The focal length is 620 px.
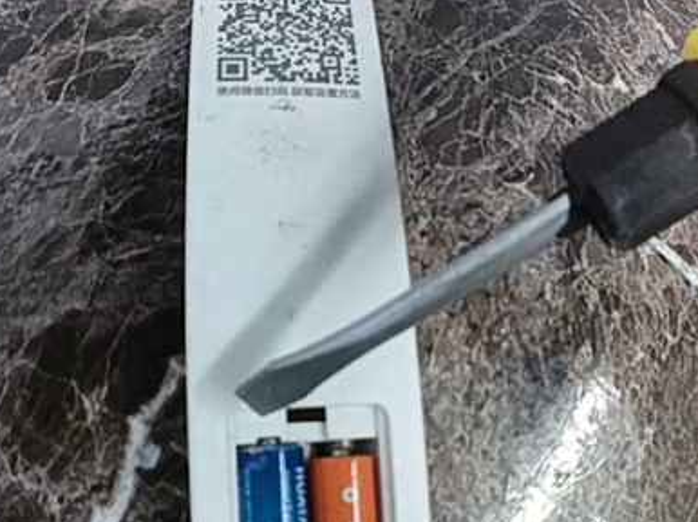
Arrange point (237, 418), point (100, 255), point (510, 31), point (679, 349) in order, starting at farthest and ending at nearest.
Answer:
point (510, 31) → point (679, 349) → point (100, 255) → point (237, 418)

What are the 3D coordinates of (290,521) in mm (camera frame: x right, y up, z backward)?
(-8, -37, -83)

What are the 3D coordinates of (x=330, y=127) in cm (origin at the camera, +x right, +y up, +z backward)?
(-0.3, 2.3, -10.3)

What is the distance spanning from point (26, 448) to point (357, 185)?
73 mm

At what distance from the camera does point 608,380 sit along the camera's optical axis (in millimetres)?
124

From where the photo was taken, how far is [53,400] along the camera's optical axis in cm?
9.9

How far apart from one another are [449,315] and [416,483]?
4.2 centimetres

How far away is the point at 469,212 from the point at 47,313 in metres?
0.087

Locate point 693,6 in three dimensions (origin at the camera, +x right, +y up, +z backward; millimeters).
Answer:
(122, 91, -185)

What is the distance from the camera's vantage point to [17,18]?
4.94 inches

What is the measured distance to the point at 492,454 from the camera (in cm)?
11.3

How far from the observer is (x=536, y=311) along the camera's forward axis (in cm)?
12.6

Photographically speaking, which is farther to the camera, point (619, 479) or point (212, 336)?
point (619, 479)

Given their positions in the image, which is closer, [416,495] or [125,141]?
[416,495]

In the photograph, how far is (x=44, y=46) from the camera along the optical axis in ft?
0.408

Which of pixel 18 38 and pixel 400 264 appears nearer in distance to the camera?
pixel 400 264

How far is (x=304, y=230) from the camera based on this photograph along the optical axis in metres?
0.096

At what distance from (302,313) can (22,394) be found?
0.054 metres

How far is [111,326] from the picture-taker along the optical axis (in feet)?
0.349

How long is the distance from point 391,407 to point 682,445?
0.262 ft

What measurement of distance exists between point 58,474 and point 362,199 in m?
0.070

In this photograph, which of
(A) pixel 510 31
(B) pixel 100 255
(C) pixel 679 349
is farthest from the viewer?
(A) pixel 510 31

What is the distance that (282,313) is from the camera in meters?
0.091
